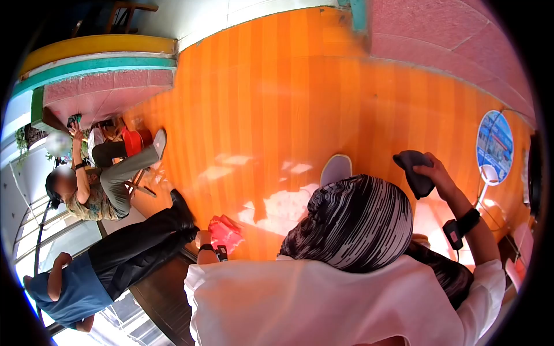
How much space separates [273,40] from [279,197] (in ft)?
1.930

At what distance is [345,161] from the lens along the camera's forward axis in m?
0.493

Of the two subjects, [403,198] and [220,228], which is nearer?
[403,198]

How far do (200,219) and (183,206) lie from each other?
13.9cm

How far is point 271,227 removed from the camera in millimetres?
754

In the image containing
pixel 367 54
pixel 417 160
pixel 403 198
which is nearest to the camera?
pixel 403 198

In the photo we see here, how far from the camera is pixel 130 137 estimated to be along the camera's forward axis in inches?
33.91

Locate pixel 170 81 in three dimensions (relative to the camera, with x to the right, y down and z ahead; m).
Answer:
(-0.561, -0.517, 0.767)

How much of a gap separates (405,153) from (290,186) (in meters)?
0.414

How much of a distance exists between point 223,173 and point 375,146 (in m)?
0.627

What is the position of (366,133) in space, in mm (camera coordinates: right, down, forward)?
(280, -122, 465)

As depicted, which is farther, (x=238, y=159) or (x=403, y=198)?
(x=238, y=159)

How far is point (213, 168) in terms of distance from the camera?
81.8cm

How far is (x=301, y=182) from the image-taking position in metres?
0.620

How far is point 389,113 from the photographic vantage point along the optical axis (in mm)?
407

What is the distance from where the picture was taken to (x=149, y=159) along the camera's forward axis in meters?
0.913

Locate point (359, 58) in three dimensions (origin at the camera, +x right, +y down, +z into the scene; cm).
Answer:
(25.5, -33.9, 38.8)

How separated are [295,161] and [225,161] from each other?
1.059ft

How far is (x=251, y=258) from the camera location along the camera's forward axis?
88.1 cm

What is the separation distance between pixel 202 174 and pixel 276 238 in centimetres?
48.6

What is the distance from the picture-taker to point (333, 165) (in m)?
0.507

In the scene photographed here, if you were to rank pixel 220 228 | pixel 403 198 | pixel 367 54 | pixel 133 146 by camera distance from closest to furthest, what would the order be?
pixel 403 198
pixel 367 54
pixel 220 228
pixel 133 146

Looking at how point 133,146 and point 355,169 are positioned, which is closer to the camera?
point 355,169
